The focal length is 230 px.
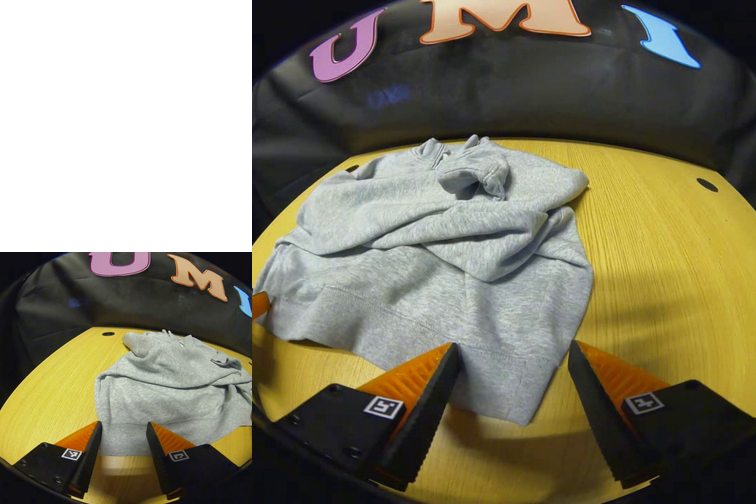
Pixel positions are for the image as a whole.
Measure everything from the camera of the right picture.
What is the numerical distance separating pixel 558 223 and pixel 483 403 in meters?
0.189

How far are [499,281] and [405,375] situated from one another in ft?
0.371

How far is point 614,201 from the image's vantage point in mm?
280

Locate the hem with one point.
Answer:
[504,393]

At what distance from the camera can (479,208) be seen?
0.191m

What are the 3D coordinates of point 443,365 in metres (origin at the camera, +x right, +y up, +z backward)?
(-0.035, -0.073, -0.109)

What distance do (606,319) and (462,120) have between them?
1.816 feet

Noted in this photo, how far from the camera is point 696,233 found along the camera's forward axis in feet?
0.729

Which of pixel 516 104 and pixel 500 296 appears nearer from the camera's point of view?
pixel 500 296

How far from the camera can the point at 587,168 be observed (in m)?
0.357

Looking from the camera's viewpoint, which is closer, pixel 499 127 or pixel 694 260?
pixel 694 260

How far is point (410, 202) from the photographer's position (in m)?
0.252

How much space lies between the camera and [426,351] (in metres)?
0.138

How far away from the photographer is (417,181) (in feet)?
0.891

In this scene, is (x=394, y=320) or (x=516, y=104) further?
(x=516, y=104)

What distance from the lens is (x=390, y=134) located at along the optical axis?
486 millimetres

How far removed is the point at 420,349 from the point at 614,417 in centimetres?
13.1

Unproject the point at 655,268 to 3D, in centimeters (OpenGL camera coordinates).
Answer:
(15.4, -1.8, -19.2)
